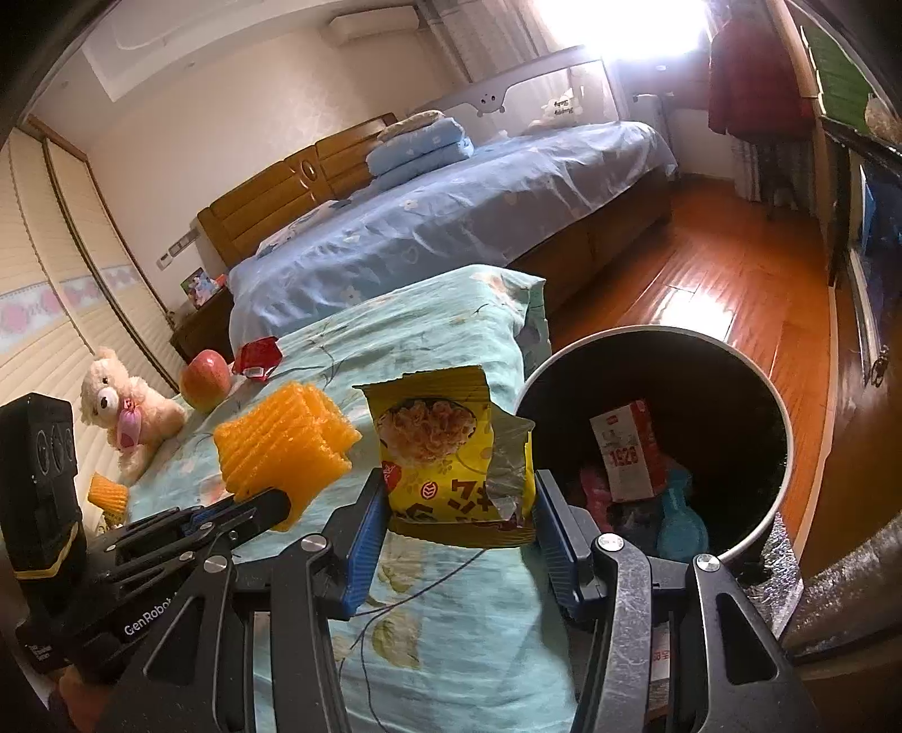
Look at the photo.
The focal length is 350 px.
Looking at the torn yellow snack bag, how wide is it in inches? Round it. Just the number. 2
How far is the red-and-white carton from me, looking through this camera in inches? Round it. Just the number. 11
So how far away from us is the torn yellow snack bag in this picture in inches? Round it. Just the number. 4
